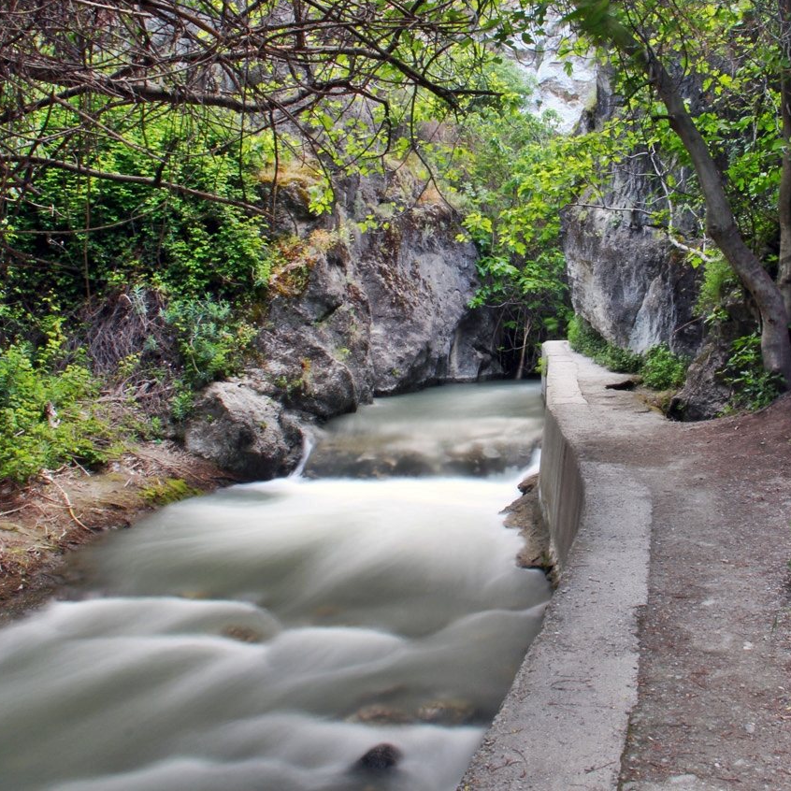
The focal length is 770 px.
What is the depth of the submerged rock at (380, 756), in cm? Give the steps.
Edge pixels: (355, 769), (394, 745)
Physical size ≈ 26.8 cm
Apparent size = √((394 − 355)² + (769 − 745)²) = 46 px
Distance from the camera = focal length × physical size ÷ apparent size = 770 × 26.8 ÷ 46 = 448.6 cm
